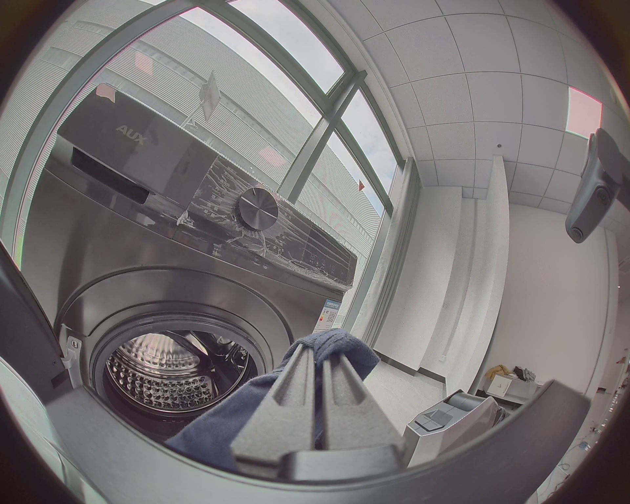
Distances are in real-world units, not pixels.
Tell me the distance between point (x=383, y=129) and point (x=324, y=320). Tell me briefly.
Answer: 7.5 feet
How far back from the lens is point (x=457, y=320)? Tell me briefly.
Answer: Point (x=457, y=320) sits about 5.6 feet away.
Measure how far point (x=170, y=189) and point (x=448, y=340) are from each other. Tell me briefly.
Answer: Best guess: 8.9 feet.
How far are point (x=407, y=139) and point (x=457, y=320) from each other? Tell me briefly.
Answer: About 8.1 feet apart.
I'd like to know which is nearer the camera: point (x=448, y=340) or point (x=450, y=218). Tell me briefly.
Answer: point (x=448, y=340)
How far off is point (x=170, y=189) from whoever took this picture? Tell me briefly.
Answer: About 0.5 feet from the camera.
